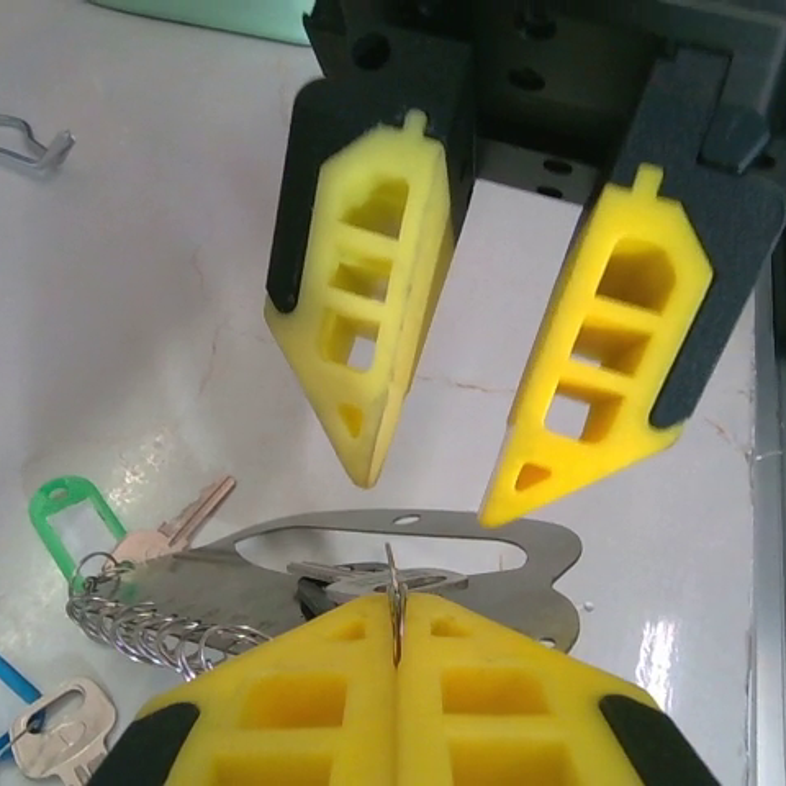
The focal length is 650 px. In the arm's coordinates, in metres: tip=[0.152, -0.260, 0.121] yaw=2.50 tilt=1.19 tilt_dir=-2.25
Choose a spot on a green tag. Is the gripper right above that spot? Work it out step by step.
Green tag: at (77, 524)
Going straight down, the gripper lands: below the image
Error right in the image ≈ -0.098 m
Error up in the image ≈ 0.075 m
Image right, in the arm's axes = (cos(yaw), sin(yaw)) = (cos(2.50), sin(2.50)) = (-0.801, 0.598)
Image up, in the arm's axes = (-sin(yaw), cos(yaw)) = (-0.598, -0.801)
Move = error right * image right + error up * image up = -0.098 * (-0.801, 0.598) + 0.075 * (-0.598, -0.801) = (0.034, -0.119) m
Target = tip + move = (0.152, -0.260) + (0.034, -0.119) = (0.186, -0.379) m
Distance to move = sqrt(0.034^2 + (-0.119)^2) = 0.124 m
Lined up (within 0.02 m)? 0.124 >= 0.02, so no
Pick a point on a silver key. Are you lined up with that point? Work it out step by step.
Silver key: at (69, 749)
Going straight down, the gripper lands: below the image
Error right in the image ≈ -0.080 m
Error up in the image ≈ 0.007 m
Image right, in the arm's axes = (cos(yaw), sin(yaw)) = (cos(2.50), sin(2.50)) = (-0.801, 0.598)
Image up, in the arm's axes = (-sin(yaw), cos(yaw)) = (-0.598, -0.801)
Move = error right * image right + error up * image up = -0.080 * (-0.801, 0.598) + 0.007 * (-0.598, -0.801) = (0.060, -0.053) m
Target = tip + move = (0.152, -0.260) + (0.060, -0.053) = (0.212, -0.313) m
Distance to move = sqrt(0.060^2 + (-0.053)^2) = 0.080 m
Lined up (within 0.02 m)? 0.080 >= 0.02, so no
